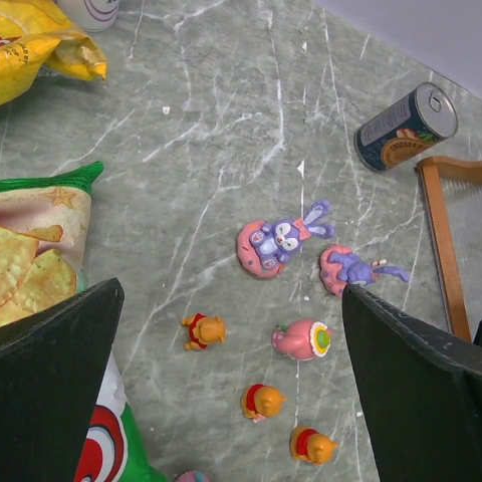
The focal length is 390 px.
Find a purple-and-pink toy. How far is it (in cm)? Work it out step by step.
Location: (265, 245)
Edge pixels: (239, 256), (333, 226)
Size in pixels = sqrt((333 - 239)^2 + (256 - 226)^2) = 99 px
Physical size ≈ 9.9 cm
Depth = focal length * physical size / size in pixels = 390 * 9.9 / 99 = 39.0 cm
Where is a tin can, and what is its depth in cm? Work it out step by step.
Location: (422, 119)
Edge pixels: (392, 106), (417, 153)
Size in pixels = sqrt((417 - 392)^2 + (153 - 106)^2) = 53 px
Physical size ≈ 6.7 cm
Depth = focal length * physical size / size in pixels = 390 * 6.7 / 53 = 49.3 cm
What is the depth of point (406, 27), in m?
0.631
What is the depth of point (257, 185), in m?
0.452
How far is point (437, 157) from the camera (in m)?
0.573
